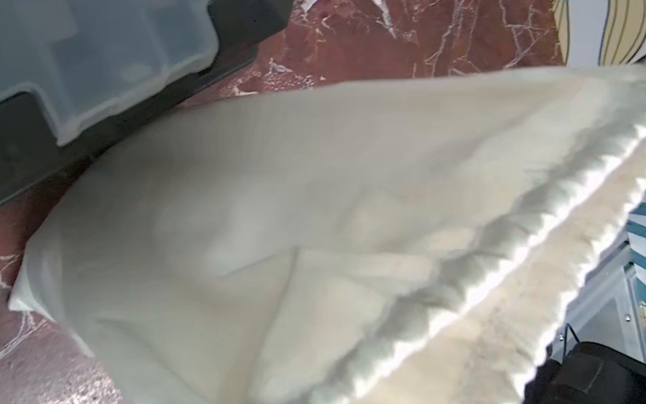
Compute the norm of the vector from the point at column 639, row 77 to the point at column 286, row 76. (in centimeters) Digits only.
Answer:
32.1
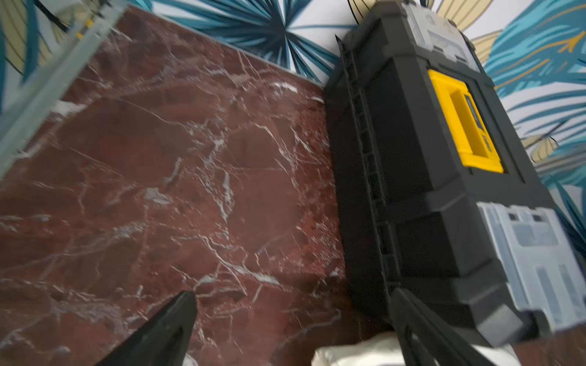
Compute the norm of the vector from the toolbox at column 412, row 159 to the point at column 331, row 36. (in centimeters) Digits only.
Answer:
29.7
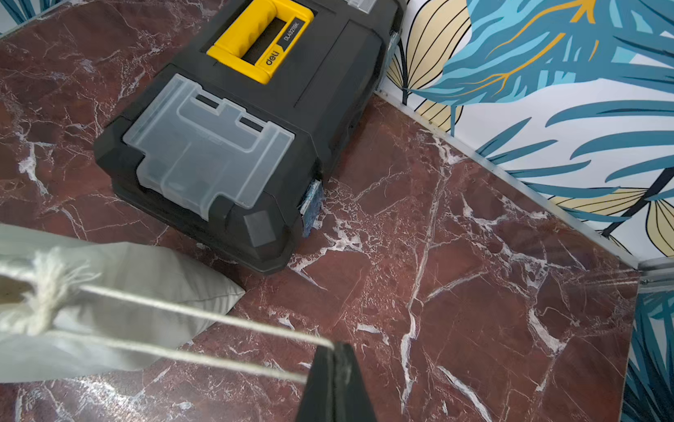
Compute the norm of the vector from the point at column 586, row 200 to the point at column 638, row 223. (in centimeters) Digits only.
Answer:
8.1
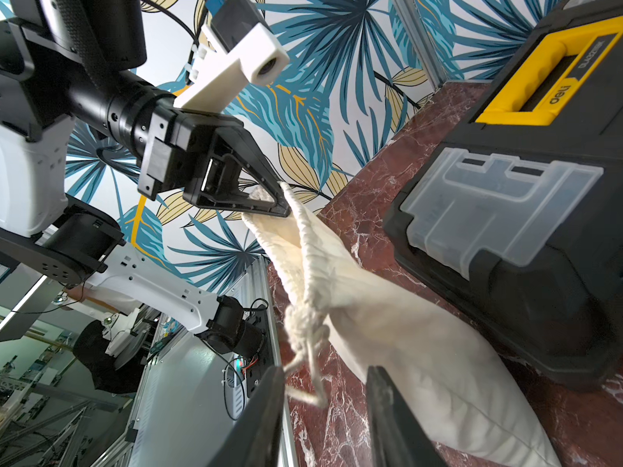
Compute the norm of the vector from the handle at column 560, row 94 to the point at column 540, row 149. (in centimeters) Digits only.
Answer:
6.4
